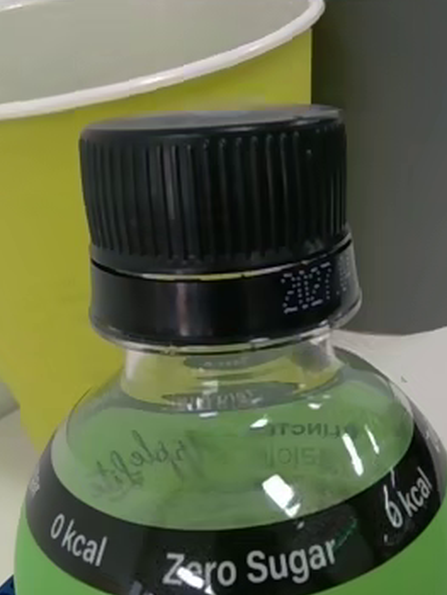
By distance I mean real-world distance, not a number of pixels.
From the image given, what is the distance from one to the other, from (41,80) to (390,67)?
0.619 feet

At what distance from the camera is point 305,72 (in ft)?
0.903

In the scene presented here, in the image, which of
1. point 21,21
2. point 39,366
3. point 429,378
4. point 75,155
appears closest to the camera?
point 75,155

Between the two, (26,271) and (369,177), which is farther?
(369,177)

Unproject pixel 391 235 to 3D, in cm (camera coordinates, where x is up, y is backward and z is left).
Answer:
(3.8, -41.1, -10.4)

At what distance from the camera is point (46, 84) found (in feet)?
1.248

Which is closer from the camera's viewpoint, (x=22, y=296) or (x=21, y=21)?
(x=22, y=296)

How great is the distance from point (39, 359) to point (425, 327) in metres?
0.268

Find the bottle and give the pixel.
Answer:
(245, 583)

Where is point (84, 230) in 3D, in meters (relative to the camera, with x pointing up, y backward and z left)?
(0.023, -0.239, 0.049)

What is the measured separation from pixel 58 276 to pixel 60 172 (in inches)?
1.77

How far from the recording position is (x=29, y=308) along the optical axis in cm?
27.0

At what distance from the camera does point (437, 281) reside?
16.95 inches

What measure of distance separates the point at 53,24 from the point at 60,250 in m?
0.185

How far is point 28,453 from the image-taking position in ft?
1.367

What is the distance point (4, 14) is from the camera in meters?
0.360

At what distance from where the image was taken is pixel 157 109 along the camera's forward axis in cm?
22.0

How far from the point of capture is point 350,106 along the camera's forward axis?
36.4cm
